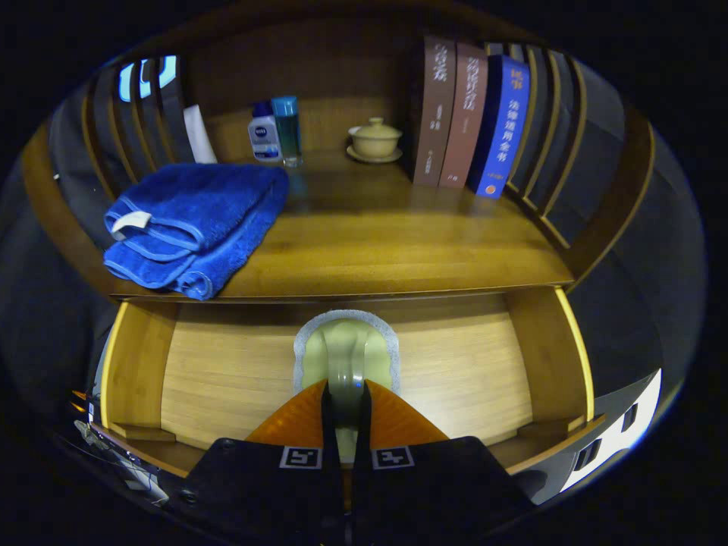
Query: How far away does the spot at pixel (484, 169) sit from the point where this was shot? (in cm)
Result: 27.2 centimeters or so.
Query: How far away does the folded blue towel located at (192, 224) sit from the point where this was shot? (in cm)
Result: 16.9 centimeters or so.
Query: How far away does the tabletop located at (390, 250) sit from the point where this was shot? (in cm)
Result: 23.0 centimeters or so.
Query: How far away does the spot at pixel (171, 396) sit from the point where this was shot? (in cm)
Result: 22.1 centimeters or so.
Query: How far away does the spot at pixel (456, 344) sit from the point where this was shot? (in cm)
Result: 29.2 centimeters or so.
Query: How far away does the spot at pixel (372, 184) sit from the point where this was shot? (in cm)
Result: 31.6 centimeters or so.
